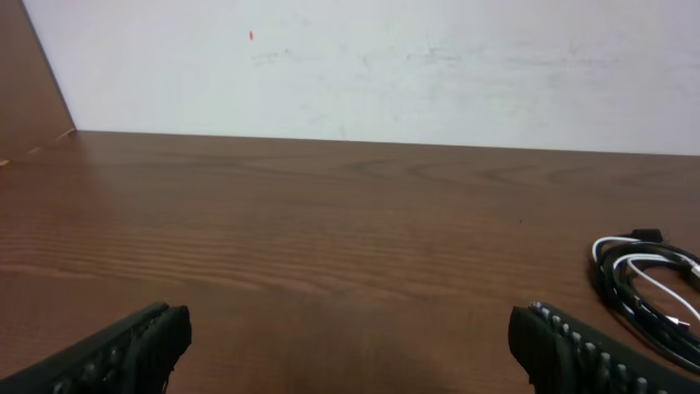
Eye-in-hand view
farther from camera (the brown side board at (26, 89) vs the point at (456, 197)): The brown side board at (26, 89).
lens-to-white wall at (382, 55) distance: 54.8 centimetres.
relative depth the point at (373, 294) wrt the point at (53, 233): -6.6 centimetres.
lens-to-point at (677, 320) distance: 28.8 centimetres.
